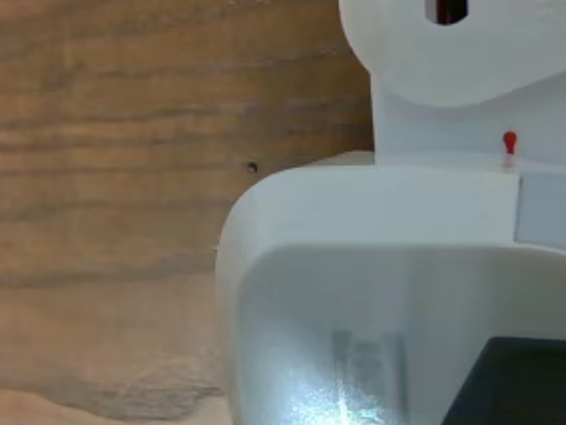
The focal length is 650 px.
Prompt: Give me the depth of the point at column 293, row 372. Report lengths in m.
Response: 0.077 metres

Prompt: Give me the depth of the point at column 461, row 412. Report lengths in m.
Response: 0.049 metres

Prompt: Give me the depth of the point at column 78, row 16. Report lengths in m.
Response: 0.151 metres

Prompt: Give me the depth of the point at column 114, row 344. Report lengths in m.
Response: 0.167 metres

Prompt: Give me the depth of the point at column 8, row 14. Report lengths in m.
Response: 0.159 metres

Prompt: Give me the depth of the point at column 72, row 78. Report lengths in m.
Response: 0.155 metres

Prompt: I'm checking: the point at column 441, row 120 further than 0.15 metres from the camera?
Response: no

